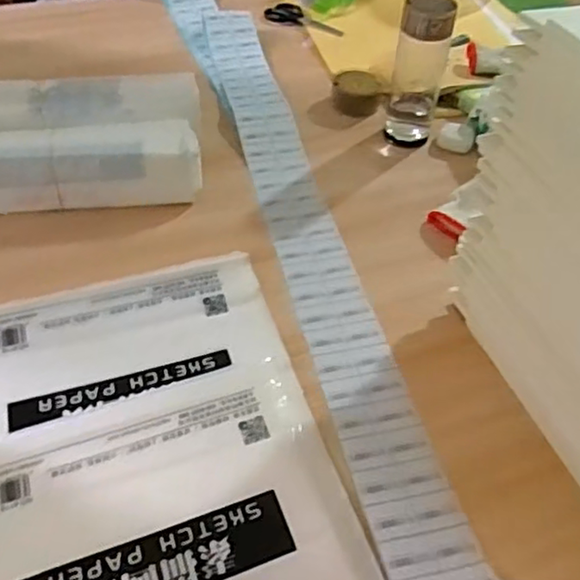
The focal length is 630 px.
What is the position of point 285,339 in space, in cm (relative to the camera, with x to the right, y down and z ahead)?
(-0.4, 5.0, 63.5)

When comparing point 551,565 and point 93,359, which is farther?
point 93,359

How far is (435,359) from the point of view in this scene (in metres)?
0.64

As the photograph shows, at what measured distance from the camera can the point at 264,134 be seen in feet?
2.80

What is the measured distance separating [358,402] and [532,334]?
16.7 cm

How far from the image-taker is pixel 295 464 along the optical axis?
1.775 feet

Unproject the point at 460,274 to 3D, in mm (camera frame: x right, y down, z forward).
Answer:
(172, -16, 637)

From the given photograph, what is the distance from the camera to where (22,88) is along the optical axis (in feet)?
2.46

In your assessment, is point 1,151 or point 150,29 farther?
point 150,29

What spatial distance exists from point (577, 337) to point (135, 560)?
380mm

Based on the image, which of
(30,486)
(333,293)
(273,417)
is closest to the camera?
(30,486)

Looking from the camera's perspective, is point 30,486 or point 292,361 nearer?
point 30,486

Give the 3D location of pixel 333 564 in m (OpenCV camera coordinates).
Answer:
(0.033, 0.208, 0.486)

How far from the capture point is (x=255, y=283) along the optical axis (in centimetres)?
68.1

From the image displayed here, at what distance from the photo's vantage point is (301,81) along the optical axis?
0.96 m

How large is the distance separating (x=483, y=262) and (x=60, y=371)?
412 millimetres

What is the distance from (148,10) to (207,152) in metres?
0.42

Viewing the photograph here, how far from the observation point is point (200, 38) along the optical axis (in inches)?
41.03

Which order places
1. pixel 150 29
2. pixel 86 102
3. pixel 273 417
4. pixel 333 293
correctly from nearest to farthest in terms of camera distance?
pixel 273 417
pixel 333 293
pixel 86 102
pixel 150 29

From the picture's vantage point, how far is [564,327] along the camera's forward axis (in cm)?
51.0

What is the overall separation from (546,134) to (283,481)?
0.35 m

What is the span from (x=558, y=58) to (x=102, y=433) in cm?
47.1

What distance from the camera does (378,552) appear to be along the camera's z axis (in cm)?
49.7
